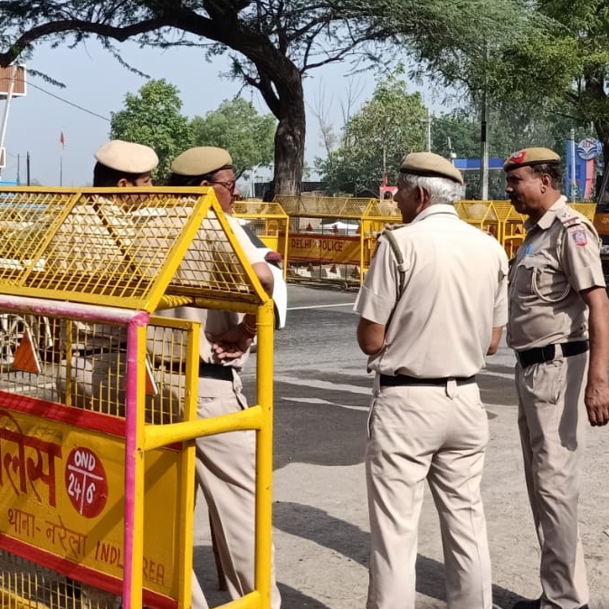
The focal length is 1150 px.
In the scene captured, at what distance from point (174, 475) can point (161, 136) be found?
71.3m

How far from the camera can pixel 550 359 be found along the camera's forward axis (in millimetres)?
4406

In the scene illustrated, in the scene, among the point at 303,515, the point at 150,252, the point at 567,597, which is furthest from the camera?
the point at 303,515

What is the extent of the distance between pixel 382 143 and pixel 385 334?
211 ft

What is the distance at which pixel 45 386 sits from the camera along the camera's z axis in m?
3.82

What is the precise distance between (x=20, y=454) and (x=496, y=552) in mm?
2628

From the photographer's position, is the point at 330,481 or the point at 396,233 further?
the point at 330,481

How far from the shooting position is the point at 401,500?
3728mm

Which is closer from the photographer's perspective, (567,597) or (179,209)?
(179,209)

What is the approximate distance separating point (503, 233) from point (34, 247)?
17.3 m

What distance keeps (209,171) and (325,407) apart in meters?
5.32

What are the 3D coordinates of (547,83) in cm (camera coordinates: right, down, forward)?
(587, -534, 2759)

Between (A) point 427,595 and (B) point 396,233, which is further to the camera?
(A) point 427,595

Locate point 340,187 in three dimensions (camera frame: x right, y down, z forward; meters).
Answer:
(2.30, -7.41, 72.76)

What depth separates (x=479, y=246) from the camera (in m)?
3.89

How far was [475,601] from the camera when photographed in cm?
388

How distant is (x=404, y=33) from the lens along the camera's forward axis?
22111mm

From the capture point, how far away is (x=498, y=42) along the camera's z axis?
72.8ft

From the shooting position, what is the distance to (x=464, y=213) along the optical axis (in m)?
19.7

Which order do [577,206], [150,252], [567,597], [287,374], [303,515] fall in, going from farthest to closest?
[577,206]
[287,374]
[303,515]
[567,597]
[150,252]

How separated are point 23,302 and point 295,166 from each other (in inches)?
786

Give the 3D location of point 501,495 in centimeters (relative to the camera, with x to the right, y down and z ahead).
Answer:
(110, 106, 648)

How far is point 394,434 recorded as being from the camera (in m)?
3.74
